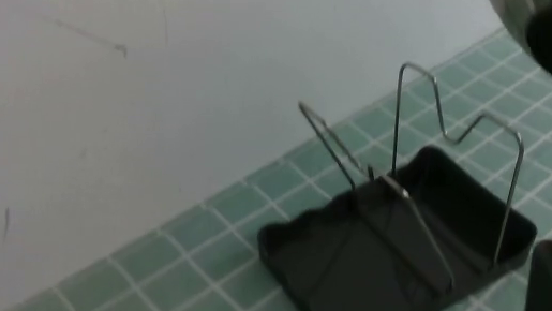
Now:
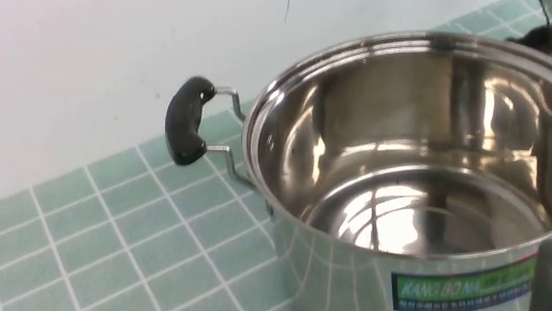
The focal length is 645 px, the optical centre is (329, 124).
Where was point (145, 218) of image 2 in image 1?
out of view
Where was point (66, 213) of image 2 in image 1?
out of view
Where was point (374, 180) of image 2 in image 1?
out of view
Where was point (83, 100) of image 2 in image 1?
out of view
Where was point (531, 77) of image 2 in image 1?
out of view
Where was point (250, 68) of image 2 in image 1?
out of view
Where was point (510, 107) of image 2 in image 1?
out of view
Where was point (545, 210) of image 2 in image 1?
out of view
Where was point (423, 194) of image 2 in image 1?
out of view
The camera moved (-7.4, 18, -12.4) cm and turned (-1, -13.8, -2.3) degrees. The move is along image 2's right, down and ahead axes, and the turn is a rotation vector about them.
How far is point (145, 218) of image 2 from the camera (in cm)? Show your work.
In image 1: out of view, so can't triangulate
Depth by eye ≈ 56.4 cm
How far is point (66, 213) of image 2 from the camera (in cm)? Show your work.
In image 1: out of view, so can't triangulate
Depth by eye ≈ 57.9 cm
